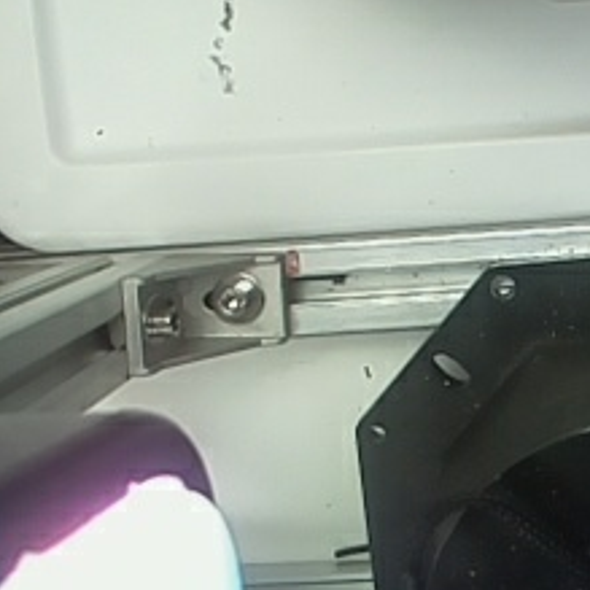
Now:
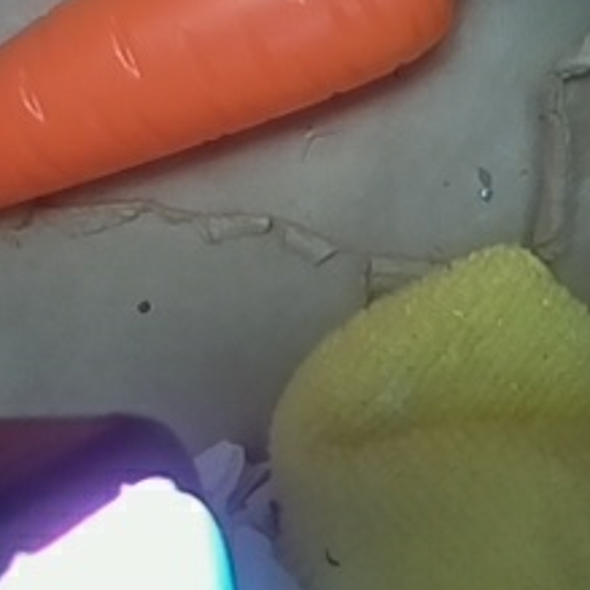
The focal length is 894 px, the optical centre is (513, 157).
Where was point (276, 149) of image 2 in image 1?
out of view
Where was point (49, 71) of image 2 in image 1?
out of view
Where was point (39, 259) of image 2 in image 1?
out of view
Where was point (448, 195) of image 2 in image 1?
out of view
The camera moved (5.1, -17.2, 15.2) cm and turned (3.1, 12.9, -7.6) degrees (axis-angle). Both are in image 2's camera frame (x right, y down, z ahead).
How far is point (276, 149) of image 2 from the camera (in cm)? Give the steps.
Same point in image 1: out of view, so can't triangulate
Depth ≈ 13.8 cm
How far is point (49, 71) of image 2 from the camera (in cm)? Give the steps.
Same point in image 1: out of view, so can't triangulate
Depth ≈ 11.2 cm
